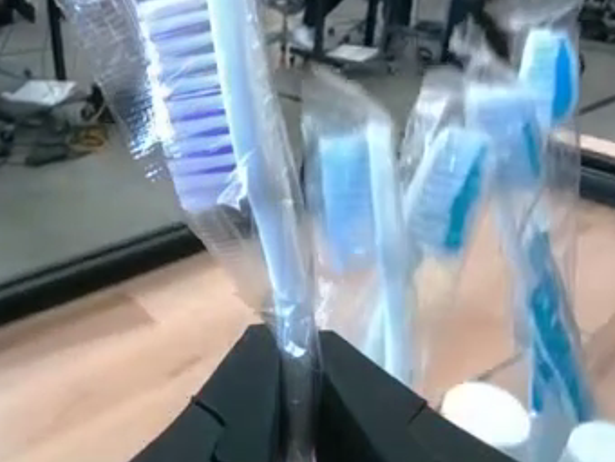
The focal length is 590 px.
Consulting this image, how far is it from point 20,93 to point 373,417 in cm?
340.2

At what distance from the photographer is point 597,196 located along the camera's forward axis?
1.775 feet

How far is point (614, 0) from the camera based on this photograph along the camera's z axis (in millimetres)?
4874

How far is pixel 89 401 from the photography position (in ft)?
0.90

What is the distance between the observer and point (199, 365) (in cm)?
30.7

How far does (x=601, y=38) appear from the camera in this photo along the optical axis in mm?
5132

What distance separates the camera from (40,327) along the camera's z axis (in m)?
0.32

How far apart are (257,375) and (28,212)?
2374mm

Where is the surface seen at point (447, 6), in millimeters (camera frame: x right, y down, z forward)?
(1033, -1681, 4602)

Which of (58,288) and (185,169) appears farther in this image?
(58,288)

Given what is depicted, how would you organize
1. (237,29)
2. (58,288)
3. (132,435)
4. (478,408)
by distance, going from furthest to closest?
(58,288) > (132,435) > (478,408) > (237,29)

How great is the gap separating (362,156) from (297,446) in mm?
64

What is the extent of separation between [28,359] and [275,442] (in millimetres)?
268

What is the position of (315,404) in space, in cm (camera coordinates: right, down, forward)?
(0.1, 2.6, 8.9)

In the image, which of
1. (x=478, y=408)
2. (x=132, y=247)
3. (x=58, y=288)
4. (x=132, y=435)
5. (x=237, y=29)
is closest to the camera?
(x=237, y=29)

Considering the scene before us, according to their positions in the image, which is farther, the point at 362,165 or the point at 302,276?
the point at 362,165

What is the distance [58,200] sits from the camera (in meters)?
2.31

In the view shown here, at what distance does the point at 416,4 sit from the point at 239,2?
4923 millimetres

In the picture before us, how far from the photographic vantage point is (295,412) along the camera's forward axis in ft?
0.30

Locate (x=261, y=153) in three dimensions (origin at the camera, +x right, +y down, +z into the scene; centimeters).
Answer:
(-0.8, -1.3, 9.6)

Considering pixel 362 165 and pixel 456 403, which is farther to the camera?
pixel 456 403

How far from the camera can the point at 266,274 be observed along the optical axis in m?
0.10

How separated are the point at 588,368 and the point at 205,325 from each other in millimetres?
213
